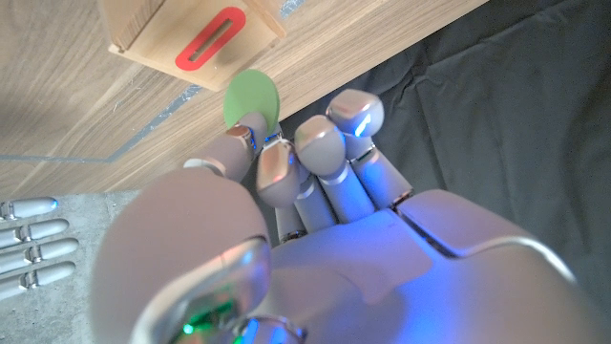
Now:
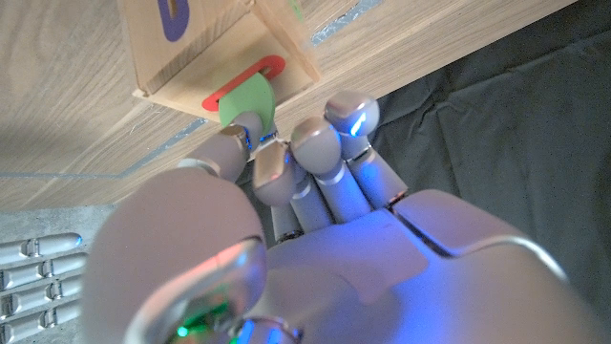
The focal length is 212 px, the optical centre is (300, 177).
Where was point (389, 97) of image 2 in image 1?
[371, 73]
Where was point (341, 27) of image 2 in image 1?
out of view
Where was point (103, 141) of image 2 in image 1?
[87, 121]
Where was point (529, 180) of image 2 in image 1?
[502, 146]
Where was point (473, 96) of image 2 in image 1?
[449, 68]
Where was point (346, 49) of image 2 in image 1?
[318, 19]
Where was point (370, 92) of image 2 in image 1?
[351, 67]
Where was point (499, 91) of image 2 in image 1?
[474, 61]
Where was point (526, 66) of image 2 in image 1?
[498, 36]
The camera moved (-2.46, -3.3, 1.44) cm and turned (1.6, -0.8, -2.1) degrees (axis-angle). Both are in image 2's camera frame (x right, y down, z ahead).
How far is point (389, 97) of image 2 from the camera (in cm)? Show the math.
Match in image 1: (371, 73)
Lens distortion: small, but non-square pixels can throw off triangulation
Depth: about 47.8 cm
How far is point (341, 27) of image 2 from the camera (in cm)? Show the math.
Match in image 1: out of view, so can't triangulate
Depth: about 24.6 cm
